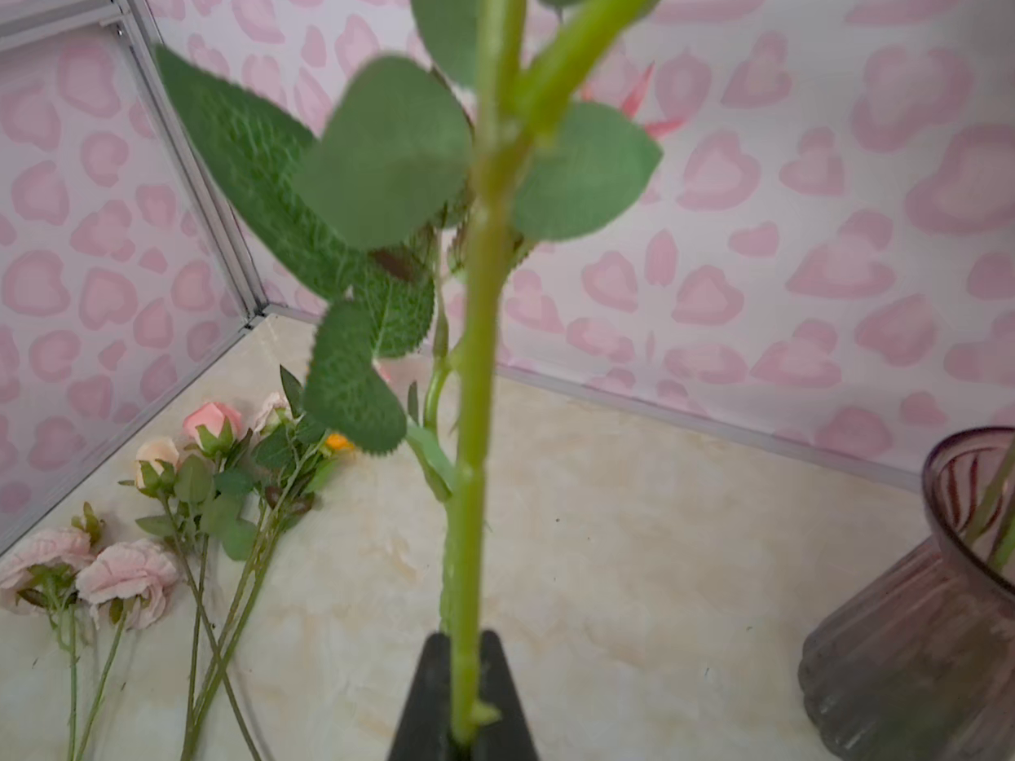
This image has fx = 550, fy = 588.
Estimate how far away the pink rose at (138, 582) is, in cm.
46.2
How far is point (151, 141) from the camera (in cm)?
68.8
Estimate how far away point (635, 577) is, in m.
0.452
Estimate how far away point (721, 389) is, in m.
0.553
